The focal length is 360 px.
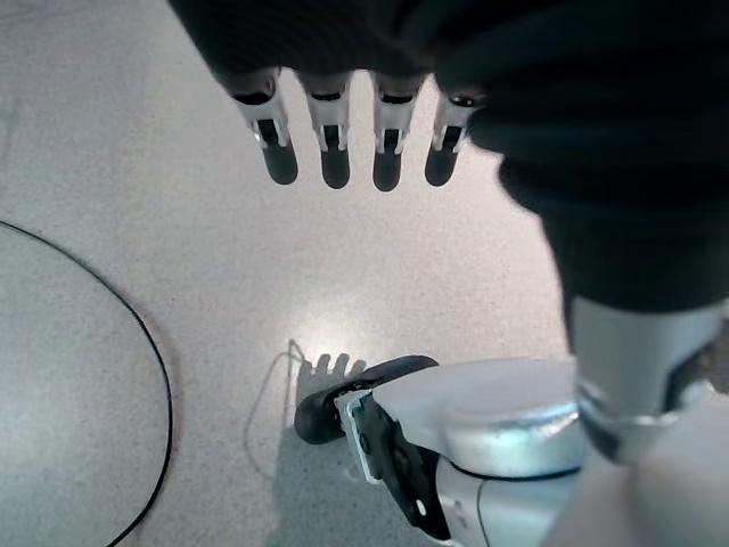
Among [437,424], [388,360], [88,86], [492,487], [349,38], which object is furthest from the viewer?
[88,86]

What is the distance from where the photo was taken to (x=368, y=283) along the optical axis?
42.2 centimetres

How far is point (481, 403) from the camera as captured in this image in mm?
139

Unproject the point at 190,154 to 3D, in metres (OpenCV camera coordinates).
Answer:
(-0.233, -0.178, 0.455)

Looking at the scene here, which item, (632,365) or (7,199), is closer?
(632,365)

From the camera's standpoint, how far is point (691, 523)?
8.0 cm

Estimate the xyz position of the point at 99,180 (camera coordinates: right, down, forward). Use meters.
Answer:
(-0.334, -0.139, 0.435)

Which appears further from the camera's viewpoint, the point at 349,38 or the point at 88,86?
the point at 88,86

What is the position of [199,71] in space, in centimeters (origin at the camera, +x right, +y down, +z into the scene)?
(-24.4, -31.4, 50.2)

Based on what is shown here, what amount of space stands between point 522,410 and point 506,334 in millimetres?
311

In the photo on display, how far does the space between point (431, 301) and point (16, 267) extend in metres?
0.47

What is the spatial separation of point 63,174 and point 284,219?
0.27 metres

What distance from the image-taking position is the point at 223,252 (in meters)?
0.42

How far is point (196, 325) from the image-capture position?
0.39 m

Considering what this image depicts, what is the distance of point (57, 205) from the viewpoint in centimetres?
42.2

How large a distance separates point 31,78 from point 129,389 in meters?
0.45

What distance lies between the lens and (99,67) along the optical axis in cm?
48.7

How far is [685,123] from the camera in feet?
0.15

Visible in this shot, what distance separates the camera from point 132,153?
1.471ft

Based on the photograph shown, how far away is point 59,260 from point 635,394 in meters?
0.53

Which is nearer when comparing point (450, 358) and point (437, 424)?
point (437, 424)

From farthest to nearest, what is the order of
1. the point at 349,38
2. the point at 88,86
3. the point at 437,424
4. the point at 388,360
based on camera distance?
1. the point at 88,86
2. the point at 388,360
3. the point at 437,424
4. the point at 349,38

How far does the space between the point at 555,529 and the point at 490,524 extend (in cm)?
2.4
